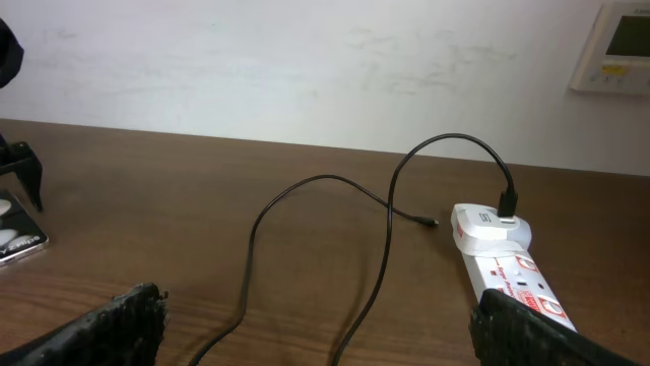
From the camera's perspective, if the gripper moves sideways to knock the phone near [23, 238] aside, is the gripper side closest to the phone its left or right?
Answer:
left
Suppose I flip the picture like a mirror. Where does the phone land relative to the white adapter: right or left?
Answer:
right
If you pull the white adapter toward the centre of the photo, on which side of it are you, left or right?
Answer:
left
